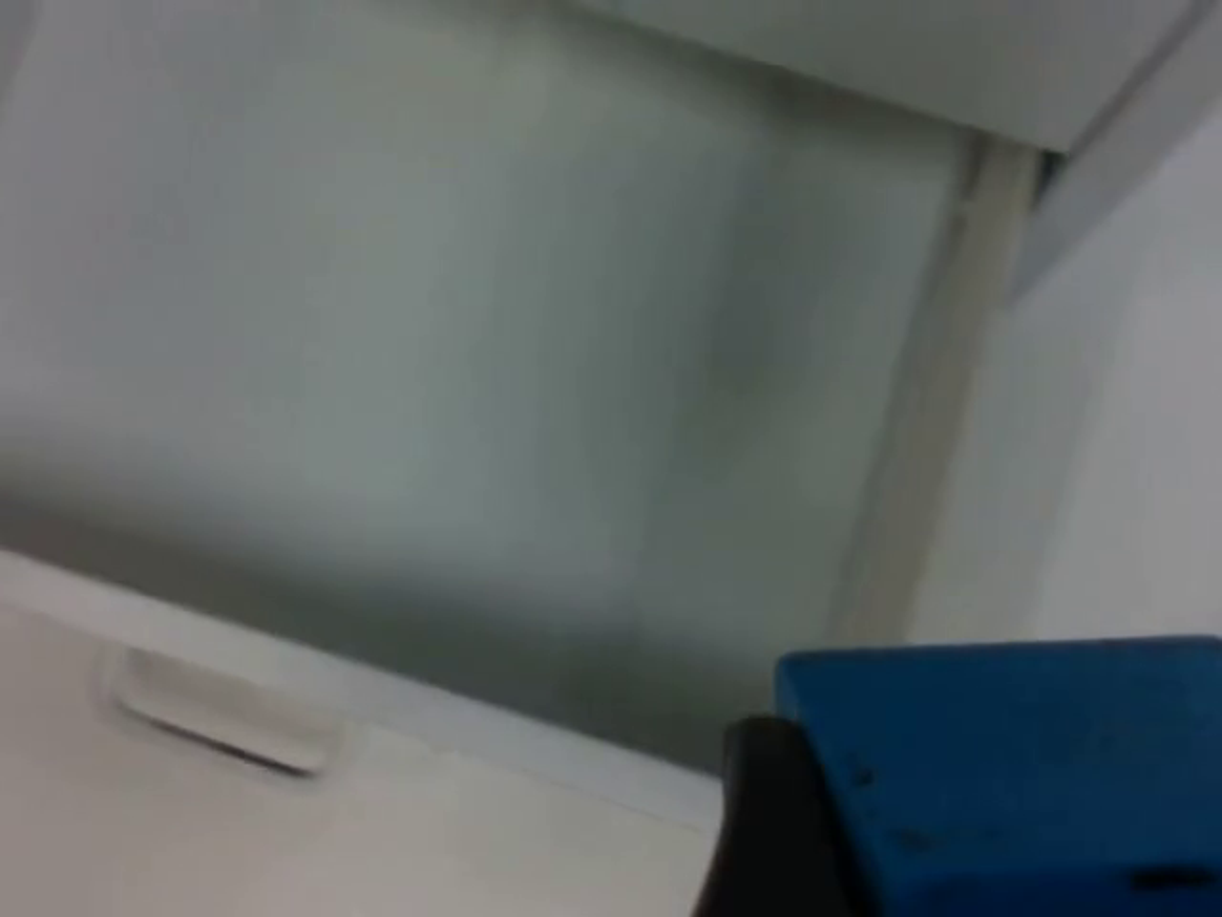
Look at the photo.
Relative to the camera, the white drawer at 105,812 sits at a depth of thirty-two centimetres.
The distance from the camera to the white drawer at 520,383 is thirty-five centimetres.
